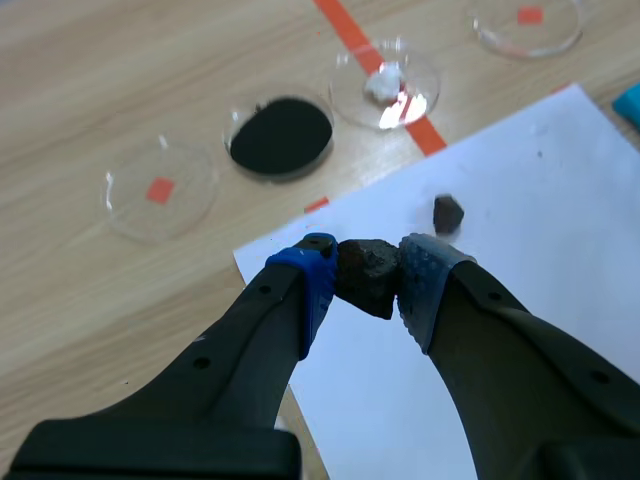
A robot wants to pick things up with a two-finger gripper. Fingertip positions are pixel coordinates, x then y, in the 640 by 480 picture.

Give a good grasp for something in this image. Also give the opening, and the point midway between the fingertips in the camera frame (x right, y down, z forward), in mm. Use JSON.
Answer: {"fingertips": [[351, 87], [413, 88]], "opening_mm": 50, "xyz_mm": [48, -130, 319]}

